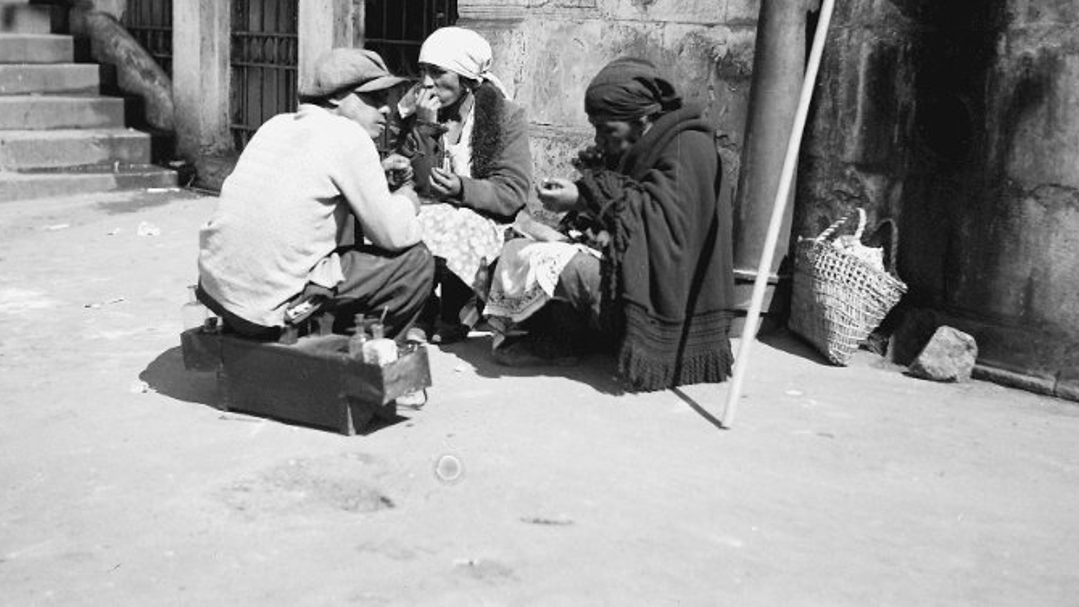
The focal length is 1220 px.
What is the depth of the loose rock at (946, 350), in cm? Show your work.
Opposite edges: (909, 365), (975, 365)
Actual span ≈ 26.0 cm
Span in the image = 975 - 909 = 66 px
Depth = focal length × actual span / span in the image = 1220 × 26.0 / 66 = 480.6 cm
